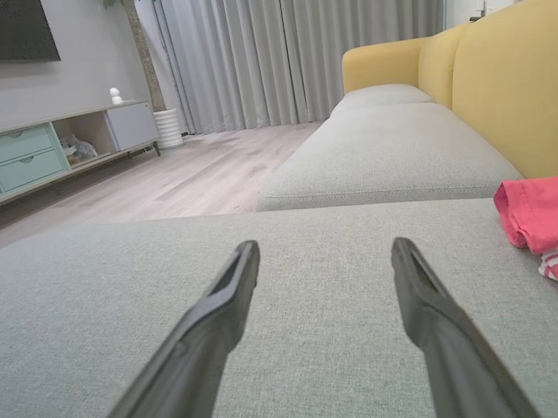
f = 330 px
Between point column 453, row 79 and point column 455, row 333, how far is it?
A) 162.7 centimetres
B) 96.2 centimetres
A

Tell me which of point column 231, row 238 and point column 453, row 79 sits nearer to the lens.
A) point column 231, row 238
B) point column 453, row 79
A

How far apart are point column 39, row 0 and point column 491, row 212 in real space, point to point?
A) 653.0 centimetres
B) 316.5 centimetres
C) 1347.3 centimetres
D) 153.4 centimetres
B

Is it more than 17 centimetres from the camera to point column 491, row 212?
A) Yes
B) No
A

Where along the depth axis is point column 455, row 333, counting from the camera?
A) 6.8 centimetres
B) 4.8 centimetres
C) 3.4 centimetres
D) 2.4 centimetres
A

